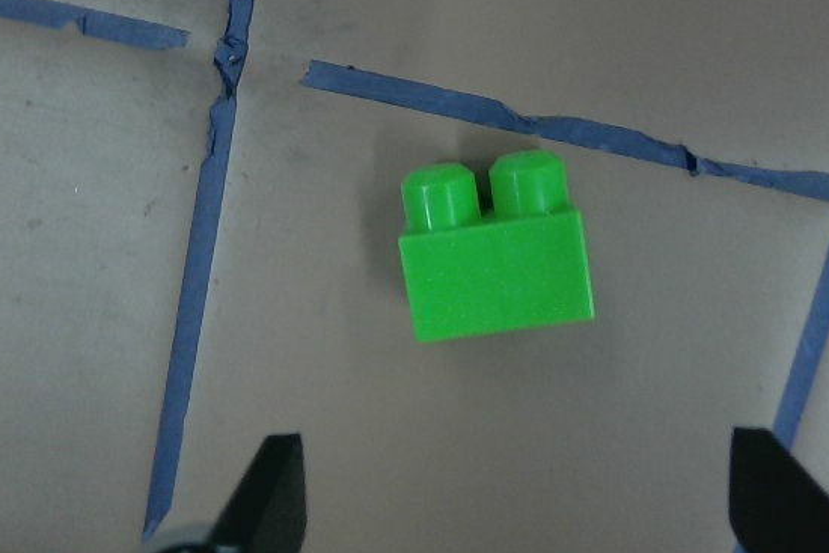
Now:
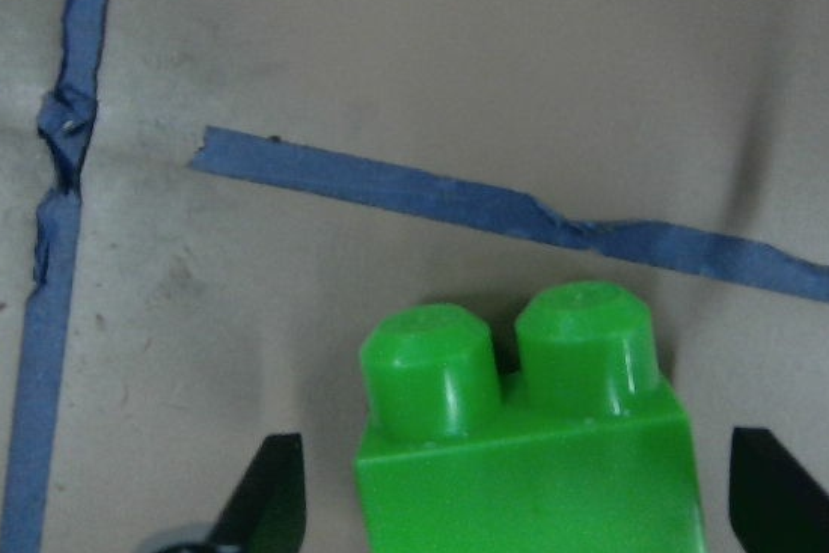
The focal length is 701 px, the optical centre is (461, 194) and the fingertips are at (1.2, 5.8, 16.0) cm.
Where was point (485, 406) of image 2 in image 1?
[470, 213]
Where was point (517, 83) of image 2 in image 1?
[492, 35]
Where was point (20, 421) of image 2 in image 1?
[194, 238]
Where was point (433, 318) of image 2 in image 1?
[441, 167]
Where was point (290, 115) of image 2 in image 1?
[359, 53]
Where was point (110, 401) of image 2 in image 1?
[250, 226]
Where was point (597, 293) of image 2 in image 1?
[536, 154]
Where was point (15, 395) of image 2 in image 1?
[192, 222]
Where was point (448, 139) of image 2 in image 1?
[452, 68]
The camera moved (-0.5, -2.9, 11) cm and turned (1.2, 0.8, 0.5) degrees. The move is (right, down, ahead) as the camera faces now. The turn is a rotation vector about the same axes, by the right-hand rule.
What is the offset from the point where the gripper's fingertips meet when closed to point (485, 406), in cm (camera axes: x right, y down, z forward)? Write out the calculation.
Match in image 1: (470, 213)
Lens distortion: small
Corrected for the turn = (470, 213) rotated by (-1.2, -0.8, -0.5) degrees = (460, 228)
Disparity in y = 228 − 406 = -178 px
Pixels from centre = 228 − 194 = 34 px
Depth = (focal length × move down − pixels from centre × move ahead) / disparity = (701 × (-2.9) − 34 × 11) / (-178) = (-2032.9 − 374) / (-178) = -2406.9 / (-178) = 13.5 cm
Right of the camera = (x − centre x) × depth / focal length = (485 − 461) × 13.5 / 701 = 0.5 cm
Down from the camera = (y − centre y) × depth / focal length = (406 − 194) × 13.5 / 701 = 4.1 cm
From the fingertips = (right, down, depth) − fingertips = (0.5, 4.1, 13.5) − (1.2, 5.8, 16.0) = (-0.7, -1.7, -2.5) cm
Between the fingers? no
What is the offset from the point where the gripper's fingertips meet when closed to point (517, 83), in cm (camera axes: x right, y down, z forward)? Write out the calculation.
Match in image 1: (492, 35)
Lens distortion: small
Corrected for the turn = (492, 35) rotated by (-1.2, -0.8, -0.5) degrees = (481, 50)
Disparity in x = 481 − 517 = -36 px
Pixels from centre = 481 − 461 = 20 px
Depth = (focal length × move right − pixels from centre × move ahead) / disparity = (701 × (-0.5) − 20 × 11) / (-36) = (-350.5 − 220) / (-36) = -570.5 / (-36) = 15.8 cm
Right of the camera = (x − centre x) × depth / focal length = (517 − 461) × 15.8 / 701 = 1.3 cm
Down from the camera = (y − centre y) × depth / focal length = (83 − 194) × 15.8 / 701 = -2.5 cm
From the fingertips = (right, down, depth) − fingertips = (1.3, -2.5, 15.8) − (1.2, 5.8, 16.0) = (0.1, -8.3, -0.2) cm
Between the fingers? no
